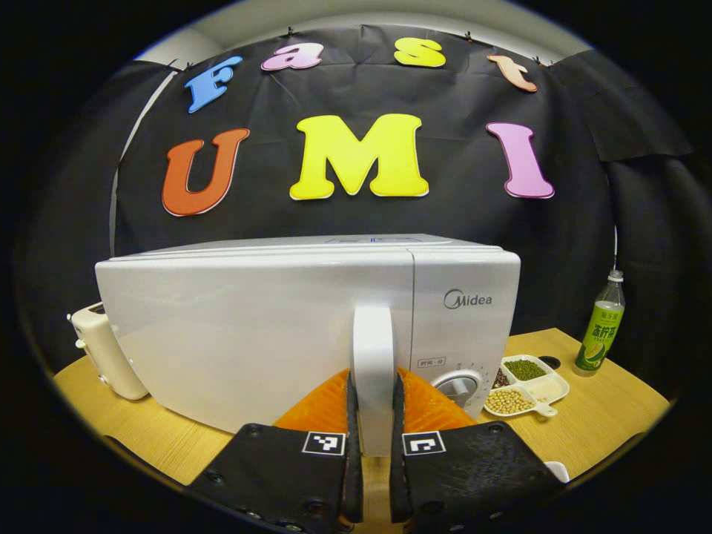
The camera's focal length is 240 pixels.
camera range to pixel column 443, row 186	50 centimeters
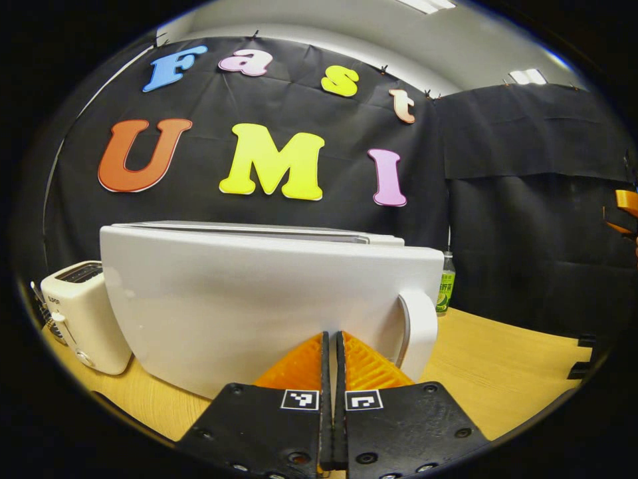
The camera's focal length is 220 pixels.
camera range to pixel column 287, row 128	64 centimeters
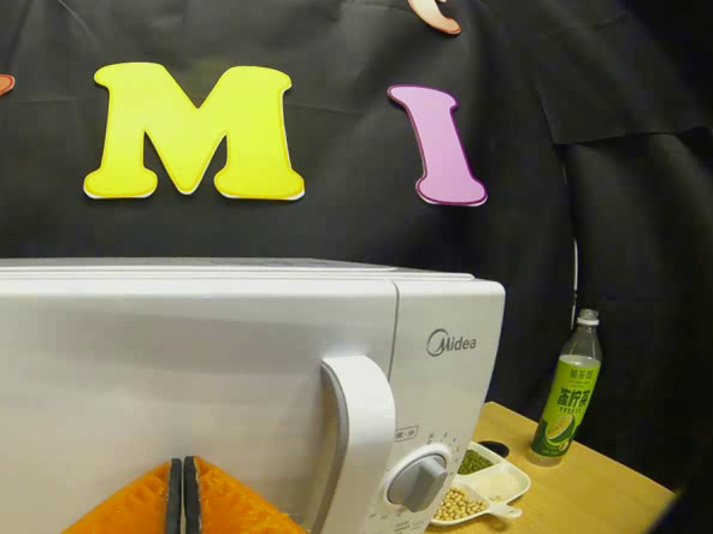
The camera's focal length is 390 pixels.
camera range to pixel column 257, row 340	13 centimeters
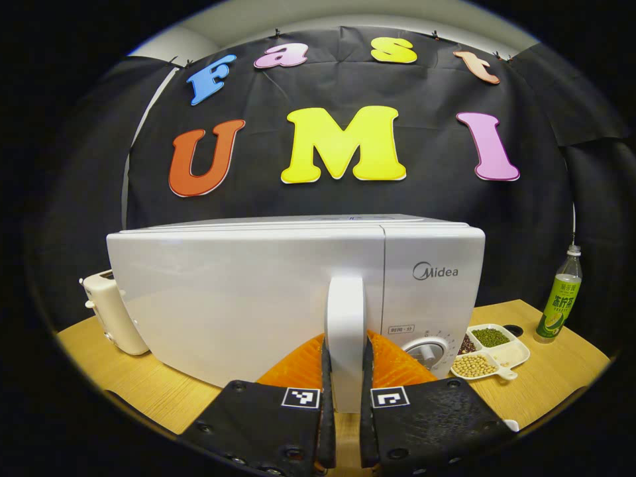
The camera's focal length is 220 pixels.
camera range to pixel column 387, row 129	49 centimeters
